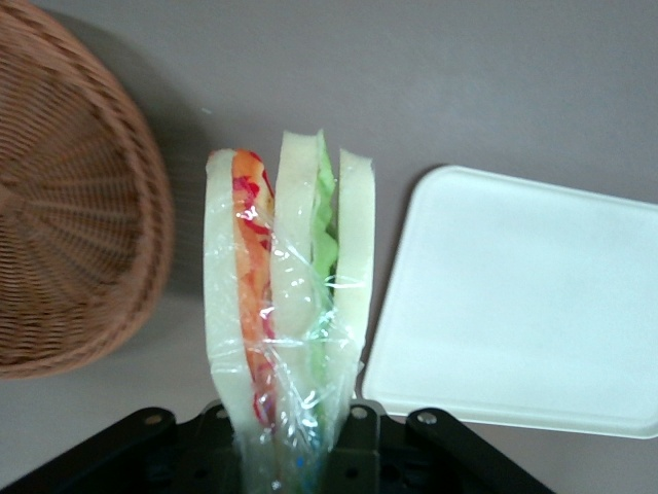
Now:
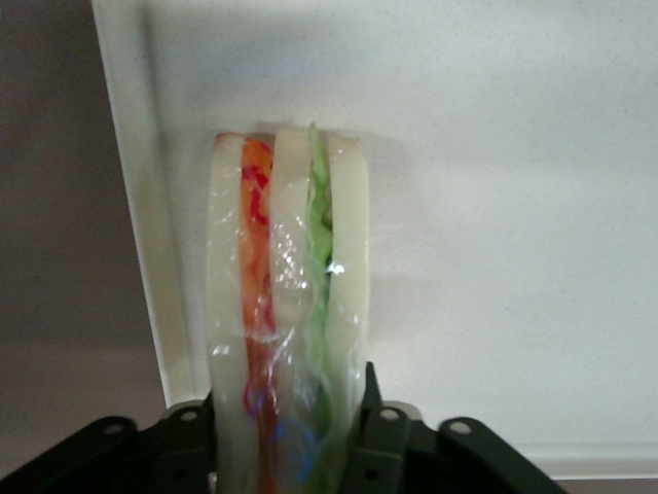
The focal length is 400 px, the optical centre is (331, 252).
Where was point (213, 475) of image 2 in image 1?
on the gripper
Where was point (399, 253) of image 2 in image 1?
[490, 291]
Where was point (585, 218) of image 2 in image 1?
[569, 284]
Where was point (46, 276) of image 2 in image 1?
hidden
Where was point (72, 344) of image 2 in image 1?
hidden
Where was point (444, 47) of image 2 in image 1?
[521, 215]
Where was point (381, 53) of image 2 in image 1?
[499, 215]
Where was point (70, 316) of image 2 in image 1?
hidden
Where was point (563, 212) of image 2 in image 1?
[560, 280]
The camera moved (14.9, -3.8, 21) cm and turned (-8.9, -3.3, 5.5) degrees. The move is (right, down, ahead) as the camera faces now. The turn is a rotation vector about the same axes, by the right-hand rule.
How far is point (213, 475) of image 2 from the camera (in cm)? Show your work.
In image 1: it moves with the camera, so can't triangulate
Depth: about 11.1 cm
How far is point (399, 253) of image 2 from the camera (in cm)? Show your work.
In image 1: (490, 291)
Lens distortion: small
Without the rotation = (490, 291) rotated by (8.9, 3.3, -5.5) degrees = (517, 212)
Parallax in x = 517 - 399 = 118 px
Pixels from centre = 517 - 331 = 186 px
Depth = (focal length * move right - pixels from centre * move ahead) / parallax = (400 * 14.9 - 186 * 21) / 118 = (5960 - 3906) / 118 = 2054 / 118 = 17.4 cm
